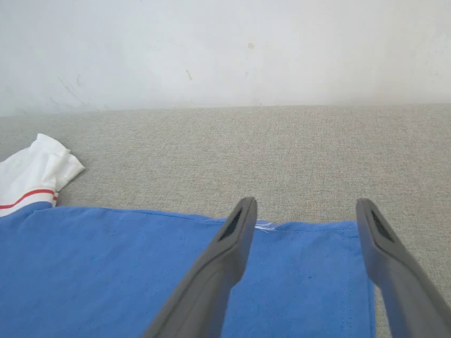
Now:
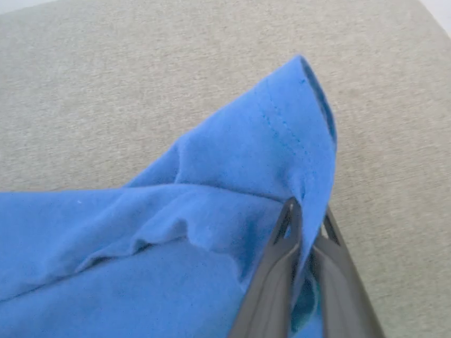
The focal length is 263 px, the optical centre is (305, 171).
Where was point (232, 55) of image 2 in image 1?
[431, 195]
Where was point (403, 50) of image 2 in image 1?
out of view
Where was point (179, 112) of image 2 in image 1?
hidden
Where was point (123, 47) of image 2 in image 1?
[336, 168]
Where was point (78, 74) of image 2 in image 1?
[303, 185]
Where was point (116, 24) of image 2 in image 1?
[325, 144]
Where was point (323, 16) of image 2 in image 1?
out of view
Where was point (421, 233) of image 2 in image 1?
out of view
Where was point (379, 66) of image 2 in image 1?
out of view
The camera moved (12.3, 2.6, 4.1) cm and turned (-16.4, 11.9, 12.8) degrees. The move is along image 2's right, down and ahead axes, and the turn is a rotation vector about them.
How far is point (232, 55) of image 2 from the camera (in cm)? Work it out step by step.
In image 1: (431, 195)
Lens distortion: small
Corrected for the turn = (431, 195) rotated by (16.4, -11.9, -12.8) degrees = (366, 99)
Disparity in x = 366 - 232 = 134 px
Pixels from centre = 366 - 305 = 61 px
Depth = (focal length · move right - pixels from centre · move ahead) / disparity = (263 · 12.3 - 61 · 4.1) / 134 = (3234.9 - 250.1) / 134 = 2984.8 / 134 = 22.3 cm
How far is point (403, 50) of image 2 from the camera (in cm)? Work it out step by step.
In image 1: out of view, so can't triangulate
Estimated depth ≈ 24.0 cm
